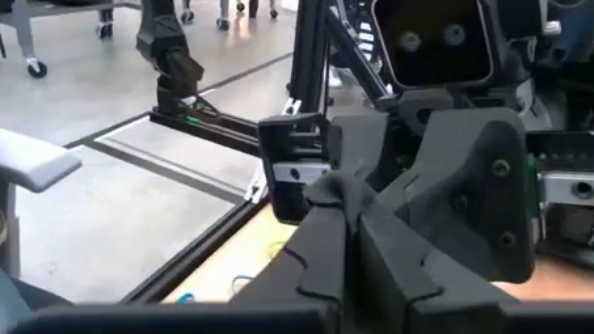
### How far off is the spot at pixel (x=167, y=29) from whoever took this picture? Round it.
Roughly 65 cm

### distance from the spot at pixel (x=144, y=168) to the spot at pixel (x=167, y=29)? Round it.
Roughly 170 cm

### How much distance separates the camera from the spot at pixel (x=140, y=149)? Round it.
Roughly 241 cm

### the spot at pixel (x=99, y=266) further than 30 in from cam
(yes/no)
Yes

